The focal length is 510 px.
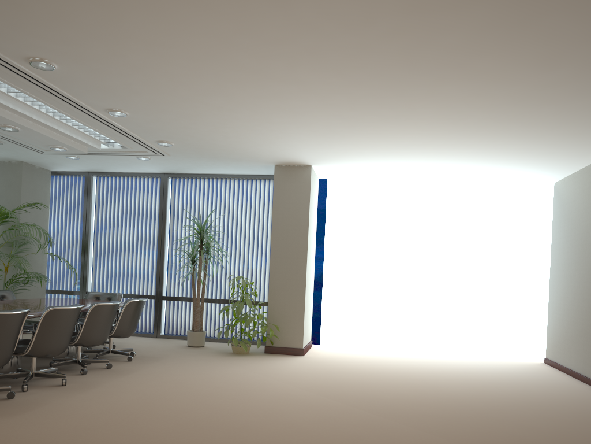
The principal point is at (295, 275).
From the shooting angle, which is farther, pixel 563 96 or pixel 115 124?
pixel 115 124

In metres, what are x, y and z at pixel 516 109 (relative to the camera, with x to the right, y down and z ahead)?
(2.21, -1.66, 5.08)

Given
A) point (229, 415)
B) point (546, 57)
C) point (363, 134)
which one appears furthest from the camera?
point (363, 134)

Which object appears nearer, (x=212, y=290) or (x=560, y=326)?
(x=560, y=326)

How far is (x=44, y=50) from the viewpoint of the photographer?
419 cm

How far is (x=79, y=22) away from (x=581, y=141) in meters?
5.54

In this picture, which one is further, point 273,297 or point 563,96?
point 273,297

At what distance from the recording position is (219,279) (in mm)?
9335

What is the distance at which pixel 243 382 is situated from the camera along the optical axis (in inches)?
236

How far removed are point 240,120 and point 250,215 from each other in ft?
11.4

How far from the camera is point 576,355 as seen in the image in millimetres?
7324

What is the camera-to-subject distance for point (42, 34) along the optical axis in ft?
12.9

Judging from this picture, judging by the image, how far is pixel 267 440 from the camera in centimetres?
395

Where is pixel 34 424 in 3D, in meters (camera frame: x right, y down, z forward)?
(-2.09, 1.18, 4.08)

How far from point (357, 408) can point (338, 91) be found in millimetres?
3070

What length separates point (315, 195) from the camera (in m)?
8.82

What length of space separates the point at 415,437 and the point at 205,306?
5859 mm

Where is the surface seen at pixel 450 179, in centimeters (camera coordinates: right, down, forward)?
(265, -165, 871)

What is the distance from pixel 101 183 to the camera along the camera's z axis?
31.9 ft

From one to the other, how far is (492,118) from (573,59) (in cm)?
148

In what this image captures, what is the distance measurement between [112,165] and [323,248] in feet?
88.2

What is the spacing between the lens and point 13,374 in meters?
5.32

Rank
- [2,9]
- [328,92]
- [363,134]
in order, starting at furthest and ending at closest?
[363,134] → [328,92] → [2,9]
